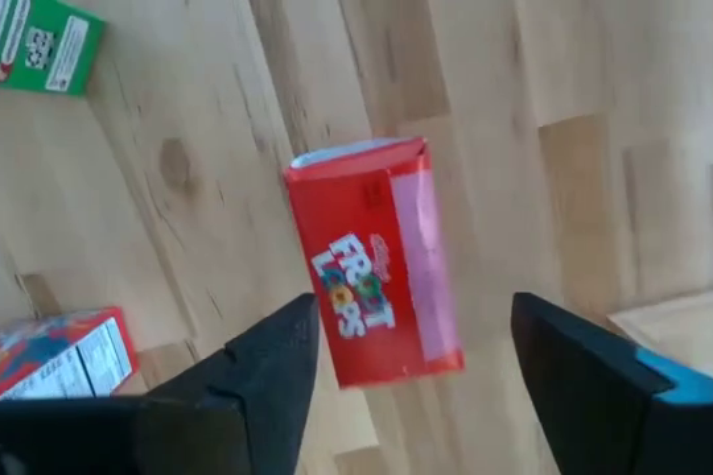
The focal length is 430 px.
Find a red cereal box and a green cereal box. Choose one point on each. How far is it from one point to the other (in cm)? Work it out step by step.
Red cereal box: at (361, 184), depth ≈ 11.5 cm
Green cereal box: at (23, 40), depth ≈ 17.4 cm
Difference in the image plane ≈ 15.7 cm
Depth difference = 17.4 − 11.5 = 5.9 cm
Distance = √(difference in the image plane² + depth difference²) = √(15.7² + 5.9²) = 16.8 cm
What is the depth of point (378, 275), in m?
0.119
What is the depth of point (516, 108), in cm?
23.0
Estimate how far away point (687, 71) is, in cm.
22.6
